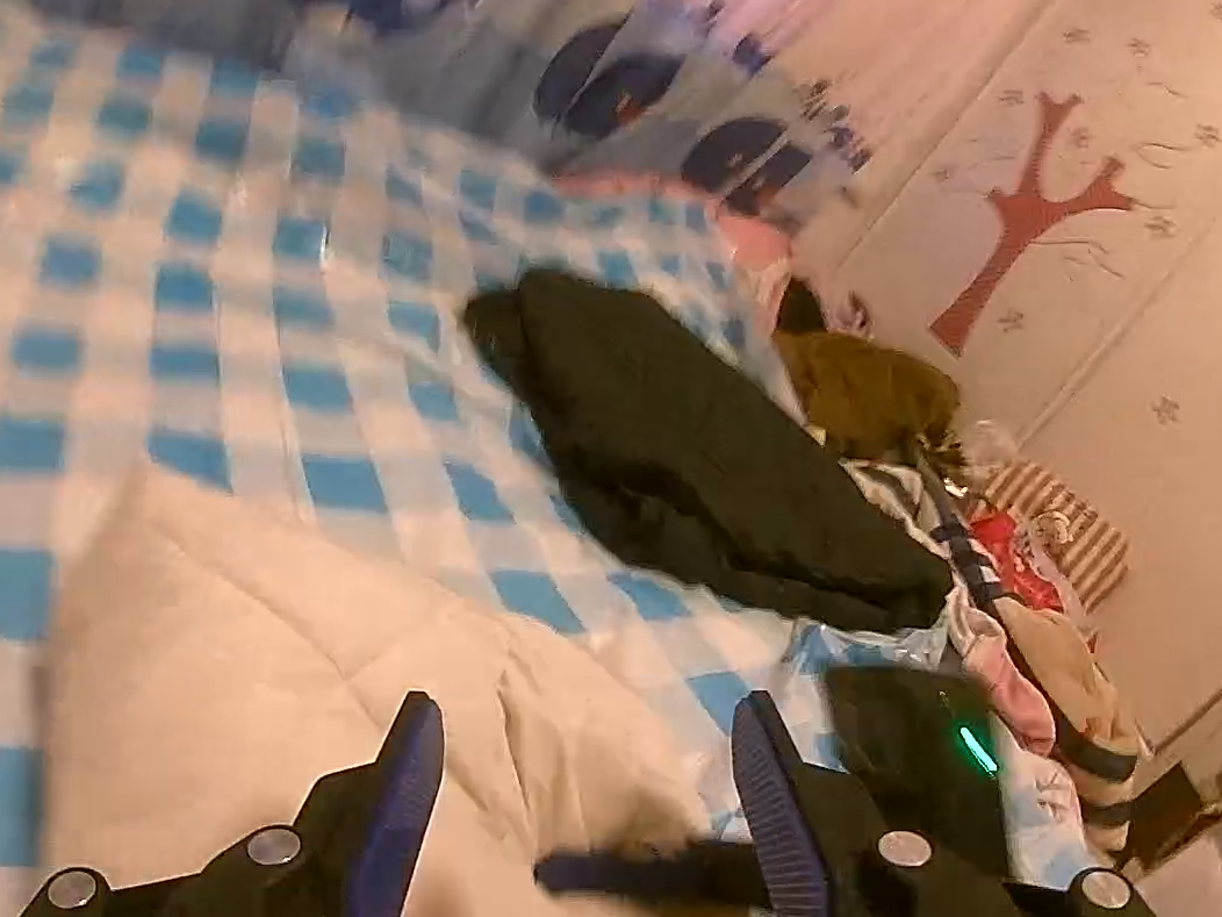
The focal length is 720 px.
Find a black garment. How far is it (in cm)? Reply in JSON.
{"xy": [680, 465], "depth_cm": 64.9}
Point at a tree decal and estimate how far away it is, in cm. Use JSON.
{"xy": [1022, 207], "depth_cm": 114.7}
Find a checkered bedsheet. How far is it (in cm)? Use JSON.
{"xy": [248, 228], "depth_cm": 57.2}
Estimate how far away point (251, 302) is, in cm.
53.2
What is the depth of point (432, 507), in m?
0.486
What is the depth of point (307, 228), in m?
0.603
